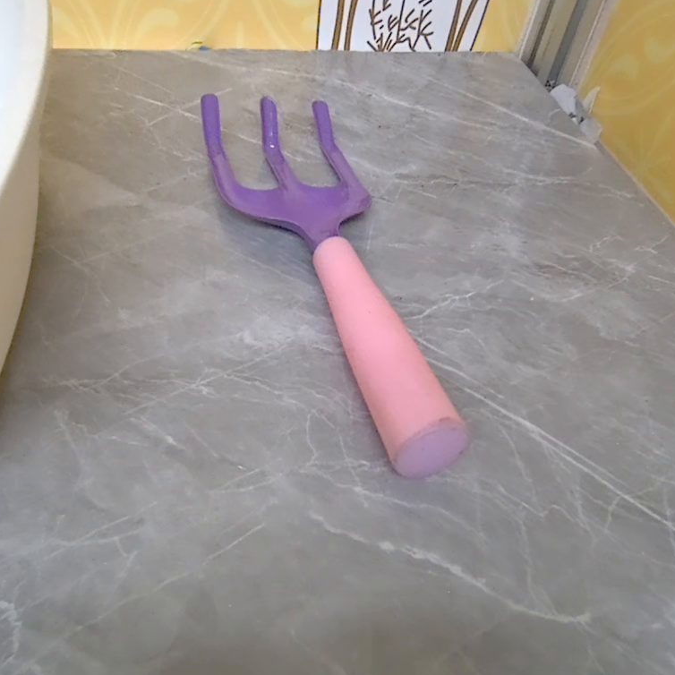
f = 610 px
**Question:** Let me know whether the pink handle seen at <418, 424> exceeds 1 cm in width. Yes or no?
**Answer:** yes

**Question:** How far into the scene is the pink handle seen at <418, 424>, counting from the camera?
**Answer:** 7.5 in, roughly.

